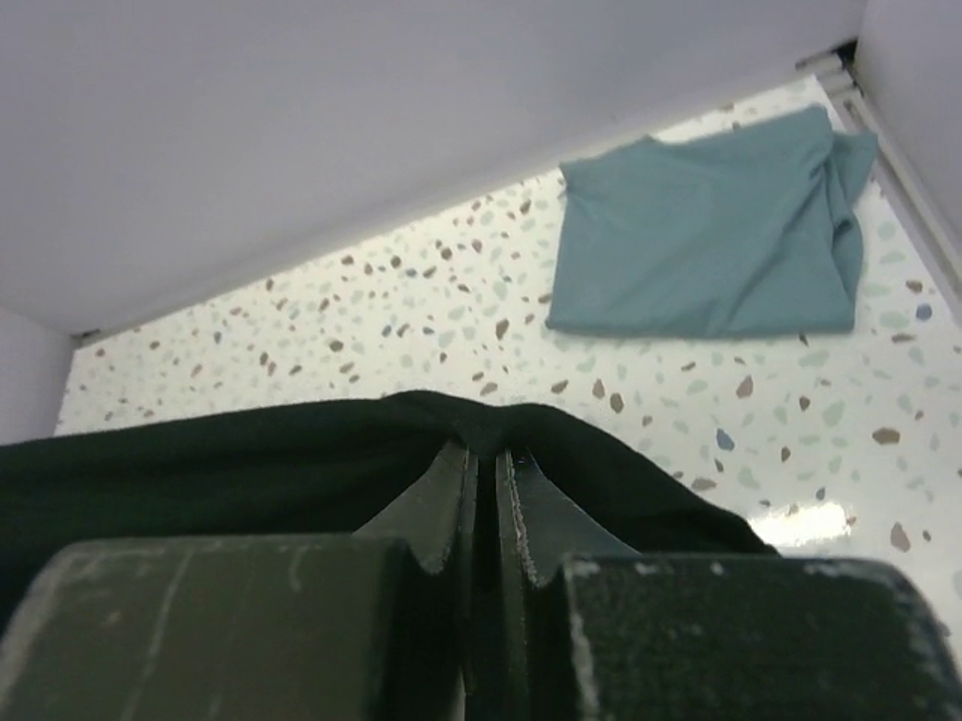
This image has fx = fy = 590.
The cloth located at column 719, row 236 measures 27.8cm across.
